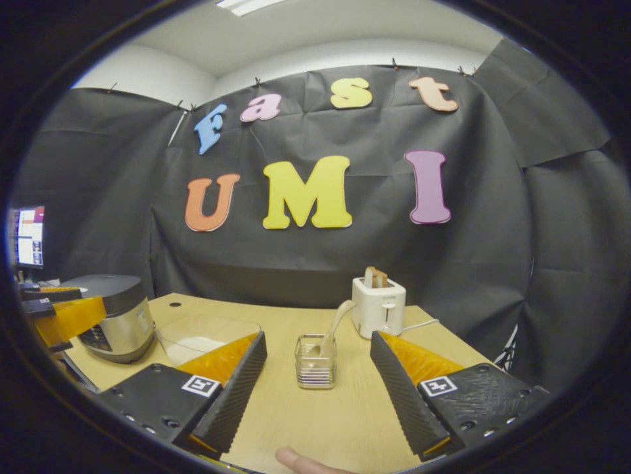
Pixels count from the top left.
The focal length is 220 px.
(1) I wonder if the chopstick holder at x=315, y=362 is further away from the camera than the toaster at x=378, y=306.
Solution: nope
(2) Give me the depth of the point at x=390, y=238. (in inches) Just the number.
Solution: 28.3
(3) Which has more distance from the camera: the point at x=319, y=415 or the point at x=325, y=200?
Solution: point at x=325, y=200
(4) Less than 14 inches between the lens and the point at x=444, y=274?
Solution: nope
